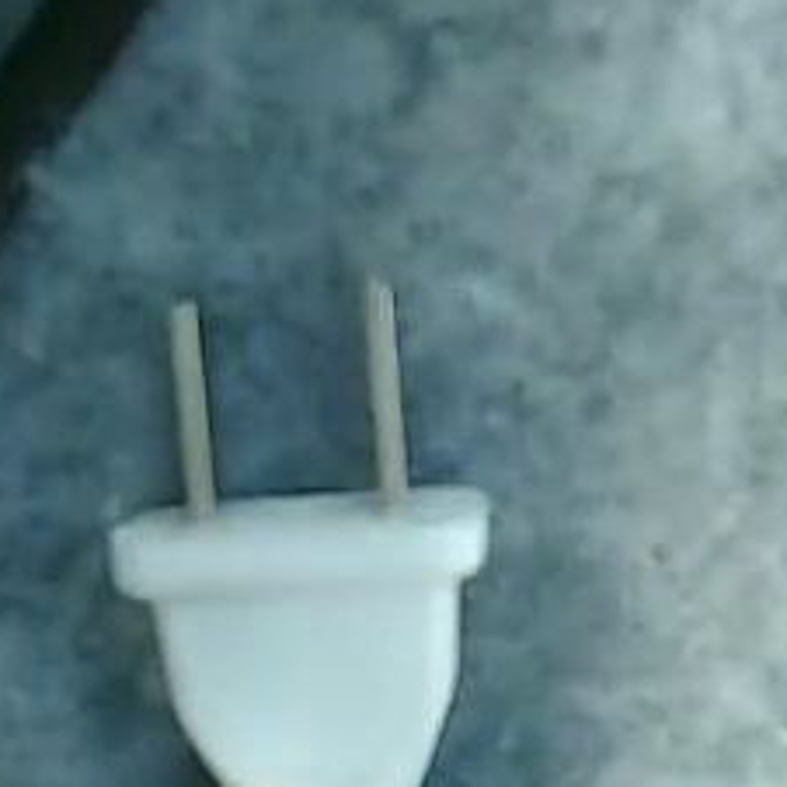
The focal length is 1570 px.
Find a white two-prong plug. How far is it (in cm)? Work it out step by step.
Location: (308, 611)
Edges: (158, 634), (453, 687)
Size in pixels = √((453 - 158)² + (687 - 634)²) = 300 px
Actual size ≈ 2.2 cm
Distance from the camera = focal length × actual size / size in pixels = 1570 × 2.2 / 300 = 11.5 cm
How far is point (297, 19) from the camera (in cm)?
10.7
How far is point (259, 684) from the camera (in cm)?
11.3
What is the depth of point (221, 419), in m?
0.12
